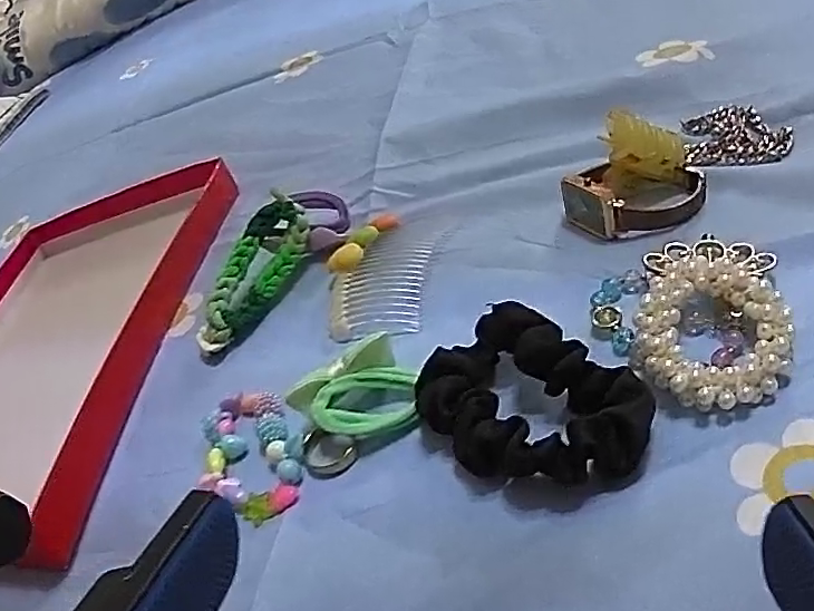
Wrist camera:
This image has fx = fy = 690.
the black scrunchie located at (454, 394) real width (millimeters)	53
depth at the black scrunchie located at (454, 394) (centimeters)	23.8
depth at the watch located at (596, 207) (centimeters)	30.0
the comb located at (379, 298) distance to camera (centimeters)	31.1
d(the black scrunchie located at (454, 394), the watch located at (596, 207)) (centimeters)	11.3
